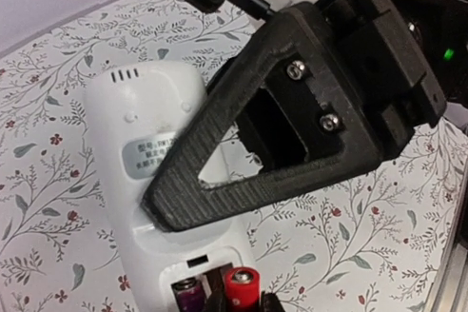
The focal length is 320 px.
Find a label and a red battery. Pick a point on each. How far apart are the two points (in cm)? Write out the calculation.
Label: at (145, 154), depth ≈ 9.4 cm
Red battery: at (242, 281), depth ≈ 8.5 cm
Difference across the image ≈ 4.5 cm
Depth difference = 9.4 - 8.5 = 0.9 cm
Distance = sqrt(difference across the image^2 + depth difference^2) = sqrt(4.5^2 + 0.9^2) = 4.6 cm
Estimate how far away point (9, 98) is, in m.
0.385
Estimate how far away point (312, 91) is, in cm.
10.6
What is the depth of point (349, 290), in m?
0.311
